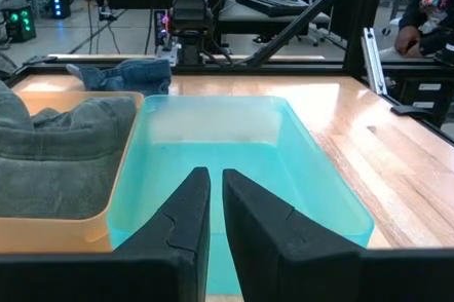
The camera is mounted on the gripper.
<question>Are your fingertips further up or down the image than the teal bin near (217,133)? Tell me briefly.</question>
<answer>In the image, the fingertips appear further down.</answer>
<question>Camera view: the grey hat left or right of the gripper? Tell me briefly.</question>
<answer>Left, no doubt.</answer>
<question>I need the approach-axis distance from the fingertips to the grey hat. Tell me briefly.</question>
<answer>Close to 186 millimeters.</answer>
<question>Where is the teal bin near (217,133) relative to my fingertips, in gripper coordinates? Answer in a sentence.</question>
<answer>It's 40 millimeters right, 121 millimeters down and 339 millimeters forward in the gripper's frame.</answer>
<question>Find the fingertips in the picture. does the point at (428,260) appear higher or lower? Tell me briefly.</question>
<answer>In the picture, the point at (428,260) appears lower than the fingertips.</answer>
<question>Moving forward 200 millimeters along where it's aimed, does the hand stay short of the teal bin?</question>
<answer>Yes.</answer>
